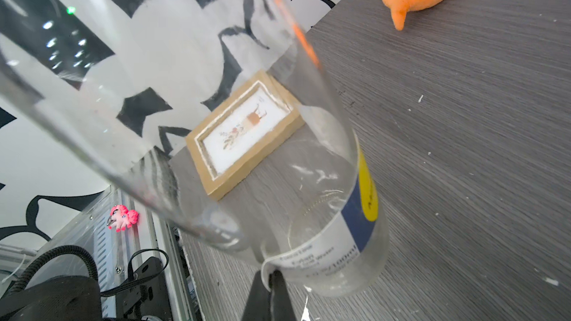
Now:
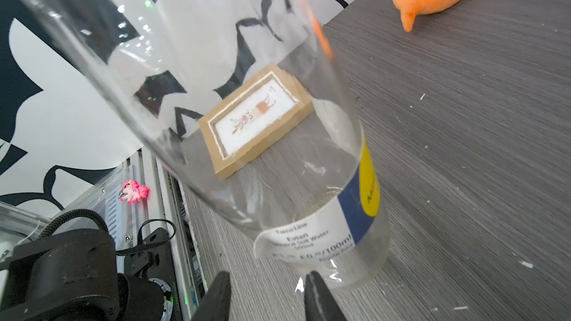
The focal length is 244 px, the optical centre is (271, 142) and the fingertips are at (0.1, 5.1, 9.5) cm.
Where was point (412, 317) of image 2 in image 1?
out of view
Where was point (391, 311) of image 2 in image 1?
out of view
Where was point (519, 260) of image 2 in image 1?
[543, 277]
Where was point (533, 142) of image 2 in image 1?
[543, 142]
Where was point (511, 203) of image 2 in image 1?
[526, 212]
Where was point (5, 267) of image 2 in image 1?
out of view
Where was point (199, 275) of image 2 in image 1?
[197, 306]
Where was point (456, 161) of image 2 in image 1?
[462, 168]
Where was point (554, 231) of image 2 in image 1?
out of view
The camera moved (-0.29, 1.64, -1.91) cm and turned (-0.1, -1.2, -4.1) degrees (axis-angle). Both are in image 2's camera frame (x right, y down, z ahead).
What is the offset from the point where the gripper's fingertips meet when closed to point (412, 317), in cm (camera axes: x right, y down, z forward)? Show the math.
Same point in image 1: out of view, so can't triangulate
Depth ≈ 19.0 cm
Right of the camera ≈ 11.1 cm
Down from the camera ≈ 12.7 cm
Offset = (right, down, depth) - fingertips = (11.1, 12.7, 19.0) - (0.1, 5.1, 9.5) = (11.0, 7.6, 9.5) cm
Is that point where the fingertips would close? no
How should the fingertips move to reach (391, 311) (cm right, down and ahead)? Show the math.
Same point in image 1: out of view, so can't triangulate
Depth ≈ 19.7 cm
Right of the camera ≈ 9.7 cm
Down from the camera ≈ 12.7 cm
Offset = (right, down, depth) - fingertips = (9.7, 12.7, 19.7) - (0.1, 5.1, 9.5) = (9.6, 7.6, 10.2) cm
Is that point where the fingertips would close? no
